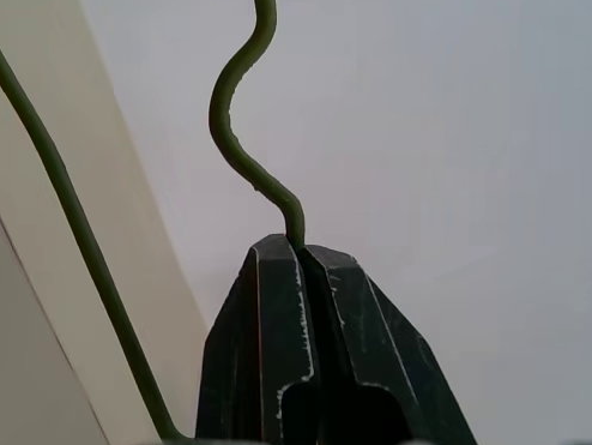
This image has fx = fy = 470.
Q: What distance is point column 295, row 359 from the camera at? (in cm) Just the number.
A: 6.0
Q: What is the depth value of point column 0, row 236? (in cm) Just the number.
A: 29.4
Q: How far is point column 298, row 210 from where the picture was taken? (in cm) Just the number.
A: 9.1
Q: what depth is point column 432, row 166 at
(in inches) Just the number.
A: 22.9
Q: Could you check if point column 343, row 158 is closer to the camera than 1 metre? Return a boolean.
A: true
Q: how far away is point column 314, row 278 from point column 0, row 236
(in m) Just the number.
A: 0.293
